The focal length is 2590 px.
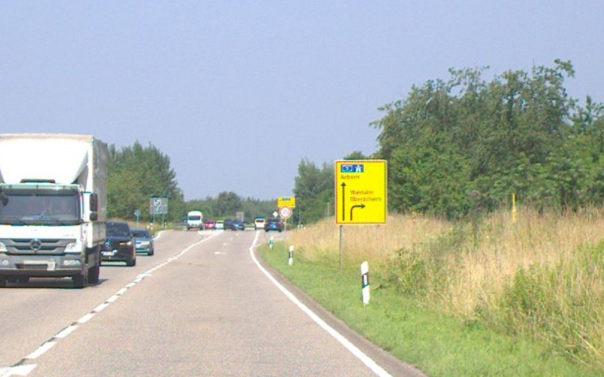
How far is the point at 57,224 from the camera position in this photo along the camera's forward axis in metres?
63.6

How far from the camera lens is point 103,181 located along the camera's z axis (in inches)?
2528

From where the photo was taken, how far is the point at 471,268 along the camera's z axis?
49.8m

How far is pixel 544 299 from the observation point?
120 feet

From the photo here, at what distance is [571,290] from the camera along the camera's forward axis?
32341 mm

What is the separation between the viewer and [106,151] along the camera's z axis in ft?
212

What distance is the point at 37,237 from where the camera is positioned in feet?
209
